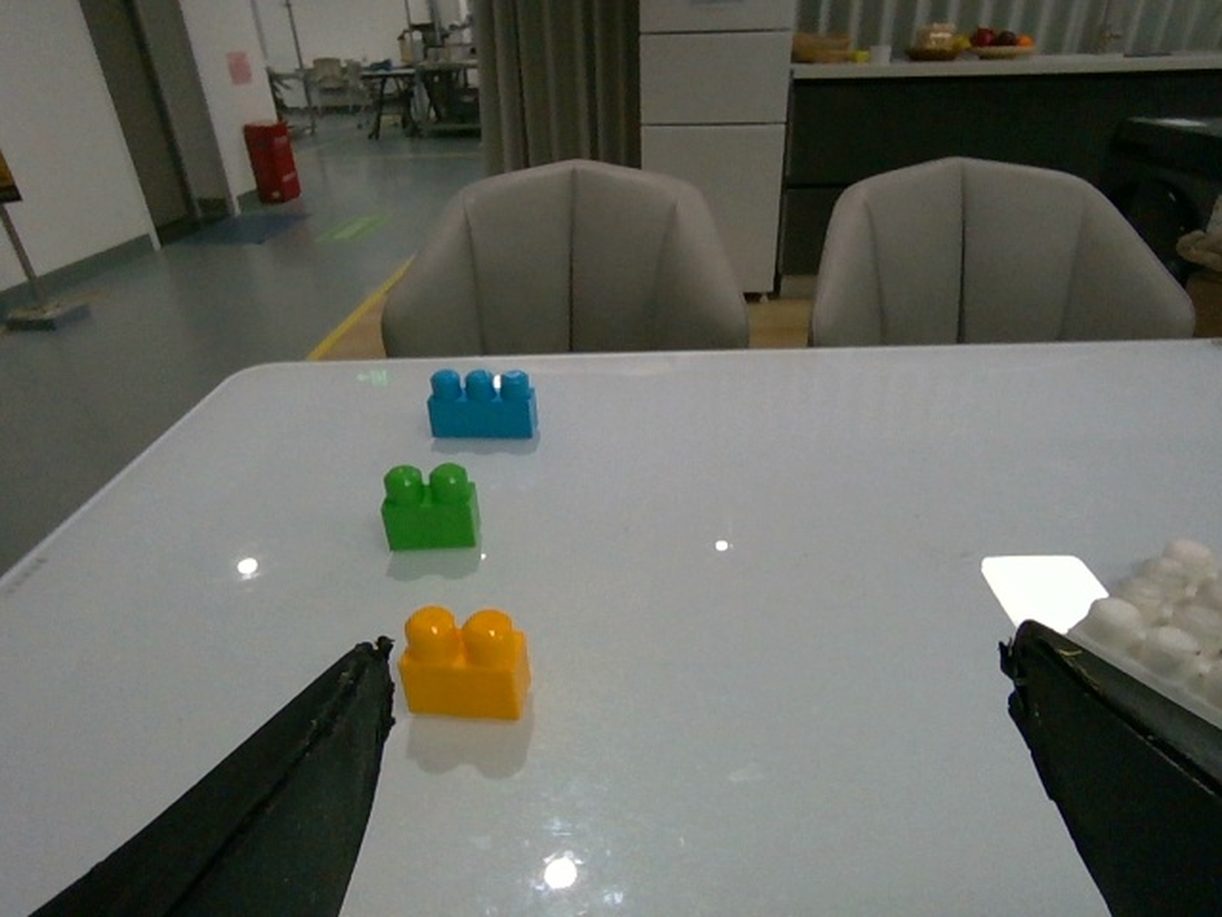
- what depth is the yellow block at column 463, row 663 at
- approximately 39.8 cm
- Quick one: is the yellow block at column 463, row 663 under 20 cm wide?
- yes
